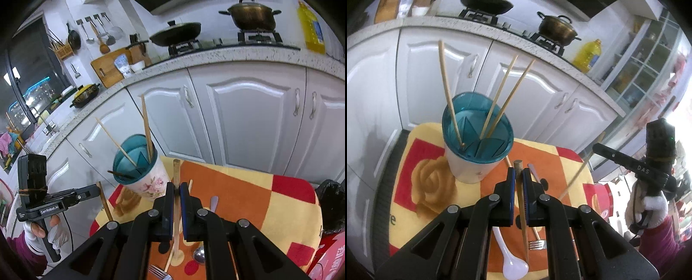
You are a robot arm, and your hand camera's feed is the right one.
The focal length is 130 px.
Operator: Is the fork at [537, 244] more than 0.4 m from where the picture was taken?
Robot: nope
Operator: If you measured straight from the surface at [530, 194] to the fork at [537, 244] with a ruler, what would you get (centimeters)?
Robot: Somewhere around 24.0 cm.
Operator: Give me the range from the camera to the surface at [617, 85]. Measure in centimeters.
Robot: That's 82.5 cm.
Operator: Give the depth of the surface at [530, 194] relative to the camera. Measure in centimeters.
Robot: 8.3 cm, roughly.
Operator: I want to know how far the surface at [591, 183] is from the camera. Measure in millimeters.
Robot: About 436 mm.
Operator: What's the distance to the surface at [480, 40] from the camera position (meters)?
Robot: It's 0.384 m away.
